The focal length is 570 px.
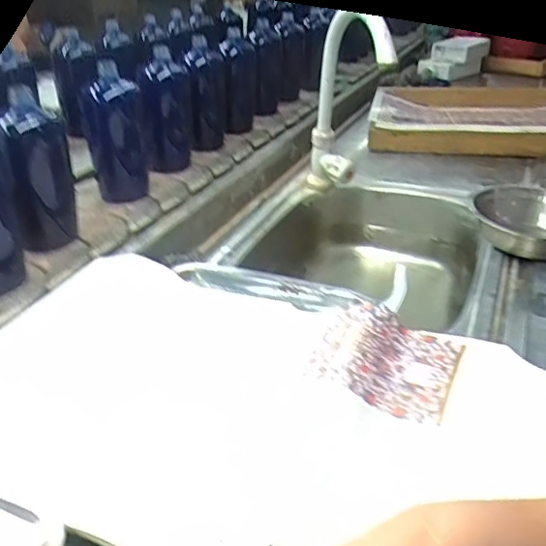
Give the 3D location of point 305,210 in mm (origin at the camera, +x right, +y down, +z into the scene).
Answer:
(53, -103, 940)

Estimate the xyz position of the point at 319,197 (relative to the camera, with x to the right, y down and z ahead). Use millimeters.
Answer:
(79, -126, 956)

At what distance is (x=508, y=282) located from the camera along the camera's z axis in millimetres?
687

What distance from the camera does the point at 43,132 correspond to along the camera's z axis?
67.8 cm

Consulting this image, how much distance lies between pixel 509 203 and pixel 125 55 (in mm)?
830

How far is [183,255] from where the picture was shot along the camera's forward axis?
0.758 meters

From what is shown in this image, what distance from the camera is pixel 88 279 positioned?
653mm

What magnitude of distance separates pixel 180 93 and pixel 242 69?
0.233 m

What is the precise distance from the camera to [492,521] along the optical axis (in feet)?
0.826

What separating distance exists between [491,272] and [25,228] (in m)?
0.572

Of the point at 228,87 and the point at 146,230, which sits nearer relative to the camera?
the point at 146,230

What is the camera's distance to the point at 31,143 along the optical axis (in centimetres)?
67.3

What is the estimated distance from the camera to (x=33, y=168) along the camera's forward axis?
2.251 ft

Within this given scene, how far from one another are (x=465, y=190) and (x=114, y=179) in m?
0.574

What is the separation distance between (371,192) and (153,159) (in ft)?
1.264

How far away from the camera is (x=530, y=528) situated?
0.833 ft

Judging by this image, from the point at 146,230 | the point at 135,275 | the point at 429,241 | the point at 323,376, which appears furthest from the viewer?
the point at 429,241

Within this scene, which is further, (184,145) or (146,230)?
(184,145)

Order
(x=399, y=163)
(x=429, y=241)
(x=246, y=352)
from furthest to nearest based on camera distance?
(x=399, y=163)
(x=429, y=241)
(x=246, y=352)

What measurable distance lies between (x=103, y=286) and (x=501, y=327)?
44.1 cm

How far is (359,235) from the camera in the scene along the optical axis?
101.3 cm

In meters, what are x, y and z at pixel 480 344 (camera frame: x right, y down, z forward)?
(0.206, 0.071, 0.565)

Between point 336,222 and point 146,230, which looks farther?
point 336,222
